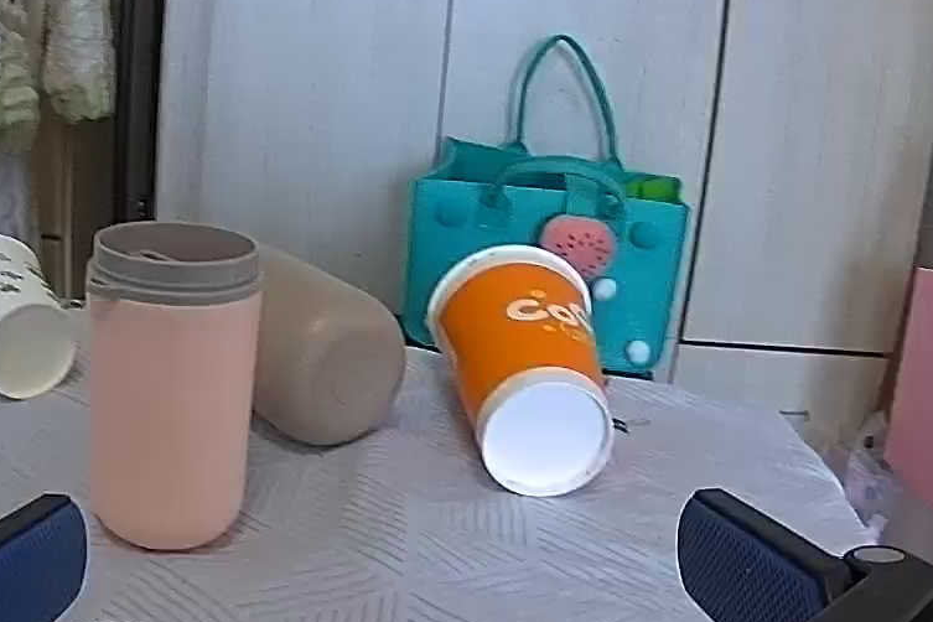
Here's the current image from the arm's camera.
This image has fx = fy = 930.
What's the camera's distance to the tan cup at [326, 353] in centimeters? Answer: Approx. 40.7 centimetres
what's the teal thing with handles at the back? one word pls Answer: Bag
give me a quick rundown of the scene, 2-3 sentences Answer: A table with a pale patterned cover holds several cups: a pink one with a grey-brown rim stands upright, while a tan one, an orange and white one and a white one at the left edge lie on their sides. A teal bag with a pink strawberry-like decoration sits behind them in front of pale panels. Two dark gripper fingers show at the bottom corners.
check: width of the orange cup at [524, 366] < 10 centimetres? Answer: Yes
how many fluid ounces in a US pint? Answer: There are 16 US fluid ounces in a US pint.
